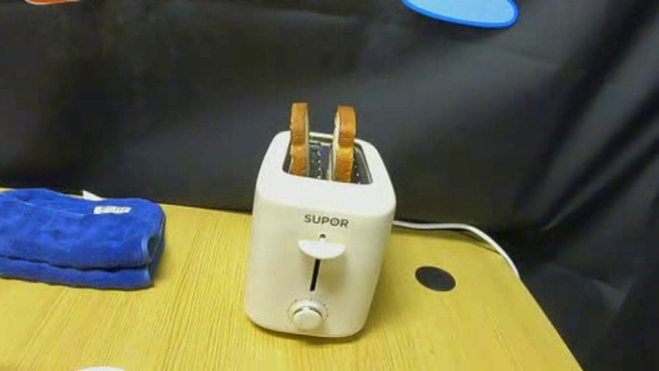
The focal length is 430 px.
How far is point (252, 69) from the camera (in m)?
0.528
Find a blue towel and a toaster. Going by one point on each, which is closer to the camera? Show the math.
Blue towel: at (26, 233), depth ≈ 46.4 cm
Toaster: at (321, 217), depth ≈ 34.1 cm
Comparison: 34.1 < 46.4
Answer: toaster
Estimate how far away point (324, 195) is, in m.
0.349
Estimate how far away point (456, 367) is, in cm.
37.9
